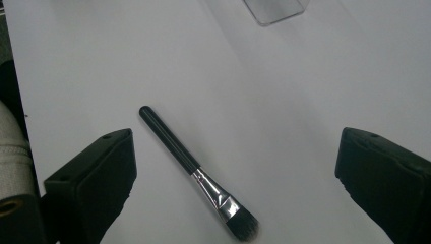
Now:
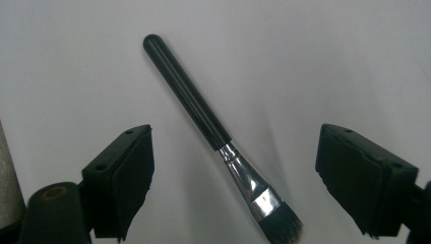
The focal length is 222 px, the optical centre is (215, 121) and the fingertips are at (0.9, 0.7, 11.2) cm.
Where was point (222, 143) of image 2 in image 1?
[194, 168]
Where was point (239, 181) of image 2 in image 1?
[209, 194]
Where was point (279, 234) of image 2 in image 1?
[241, 230]
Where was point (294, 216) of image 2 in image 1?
[251, 215]
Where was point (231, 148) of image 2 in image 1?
[201, 172]
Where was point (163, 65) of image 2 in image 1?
[153, 124]
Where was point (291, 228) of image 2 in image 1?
[249, 224]
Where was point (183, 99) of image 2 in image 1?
[167, 143]
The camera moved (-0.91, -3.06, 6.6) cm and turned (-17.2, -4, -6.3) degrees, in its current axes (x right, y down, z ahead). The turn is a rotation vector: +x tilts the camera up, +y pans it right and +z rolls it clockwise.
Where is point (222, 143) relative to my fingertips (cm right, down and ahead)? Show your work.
In image 1: (194, 168)
Lens distortion: small
Without the rotation = (194, 168) rotated by (17.2, 4, 6.3) degrees = (209, 99)
Disparity in y = 99 - 143 = -44 px
Pixels from centre = 99 - 121 = -22 px
Depth = (focal length × move down - pixels from centre × move ahead) / disparity = (222 × (-3.06) - (-22) × 6.6) / (-44) = (-679.32 - (-145.2)) / (-44) = -534.12 / (-44) = 12.1 cm
Right of the camera = (x - centre x) × depth / focal length = (222 - 215) × 12.1 / 222 = 0.4 cm
Down from the camera = (y - centre y) × depth / focal length = (143 - 121) × 12.1 / 222 = 1.2 cm
From the fingertips = (right, down, depth) - fingertips = (0.4, 1.2, 12.1) - (0.9, 0.7, 11.2) = (-0.5, 0.5, 0.9) cm
If I closed now, would that point be between the fingertips? maybe
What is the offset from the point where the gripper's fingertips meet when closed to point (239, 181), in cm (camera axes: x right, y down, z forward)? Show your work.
In image 1: (209, 194)
Lens distortion: small
Without the rotation = (209, 194) rotated by (17.2, 4, 6.3) degrees = (220, 125)
Disparity in y = 125 - 181 = -56 px
Pixels from centre = 125 - 121 = 4 px
Depth = (focal length × move down - pixels from centre × move ahead) / disparity = (222 × (-3.06) - 4 × 6.6) / (-56) = (-679.32 - 26.4) / (-56) = -705.72 / (-56) = 12.6 cm
Right of the camera = (x - centre x) × depth / focal length = (239 - 215) × 12.6 / 222 = 1.4 cm
Down from the camera = (y - centre y) × depth / focal length = (181 - 121) × 12.6 / 222 = 3.4 cm
From the fingertips = (right, down, depth) - fingertips = (1.4, 3.4, 12.6) - (0.9, 0.7, 11.2) = (0.5, 2.7, 1.4) cm
If I closed now, would that point be between the fingertips? no
